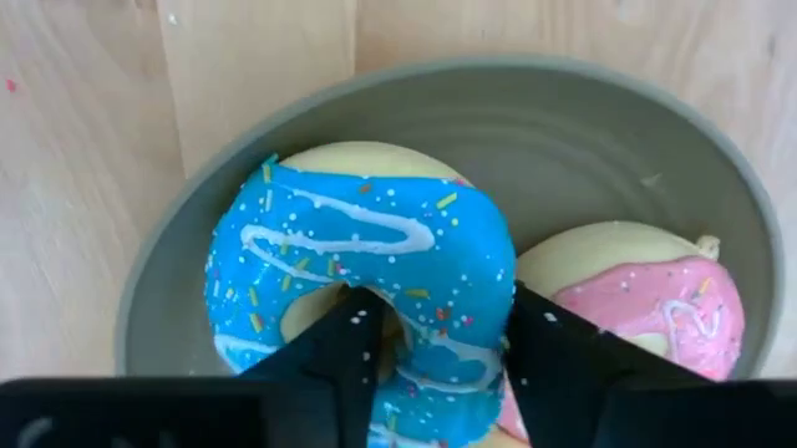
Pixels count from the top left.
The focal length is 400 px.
Considering only the image's vertical axis, the way the round grey plate near 523,137 lies from the pink-iced donut near 635,299 is up.
For the round grey plate near 523,137 versus the large blue-iced donut near 361,237 in the camera frame, the vertical direction is up.
Direction to move the gripper sideways, away from the large blue-iced donut near 361,237: right.
Left/right direction to push the large blue-iced donut near 361,237 to the round grey plate near 523,137: right.
Increasing the gripper's distance from the pink-iced donut near 635,299 requires a lateral move to the left.
